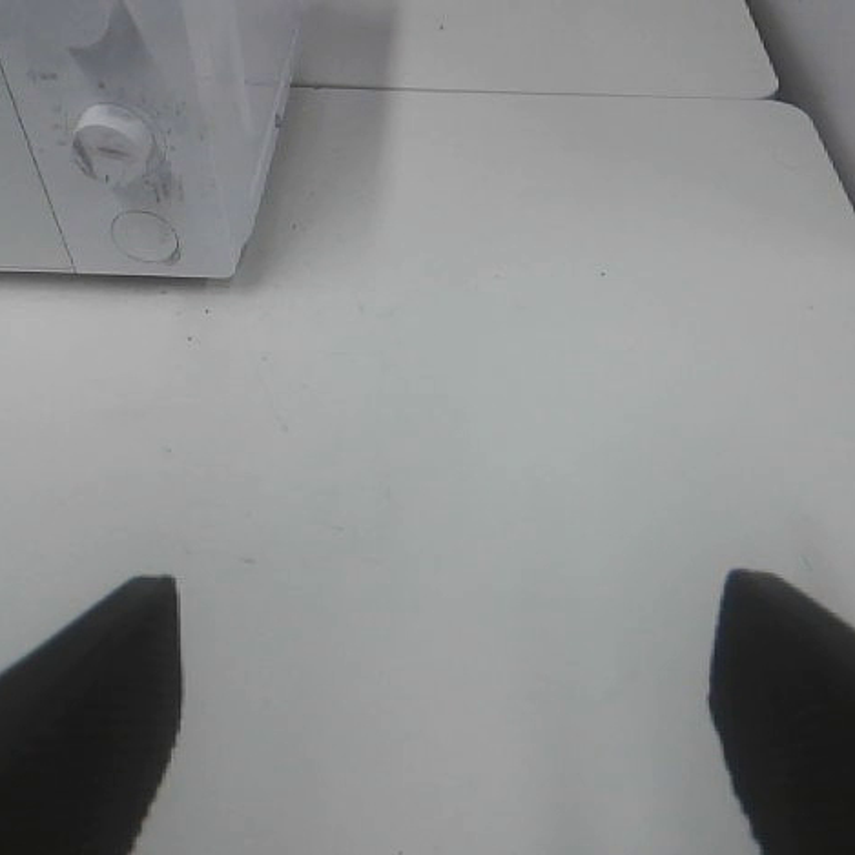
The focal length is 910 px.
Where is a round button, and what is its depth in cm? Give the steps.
Position in the image: (143, 236)
Edges: (113, 236), (177, 236)
Span in pixels = 177 - 113 = 64 px
Real span ~ 3.6 cm
Distance from the camera = focal length * real span / span in pixels = 910 * 3.6 / 64 = 51.2 cm
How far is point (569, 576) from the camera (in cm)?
41.8
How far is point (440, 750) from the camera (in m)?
0.36
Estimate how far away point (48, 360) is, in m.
0.51
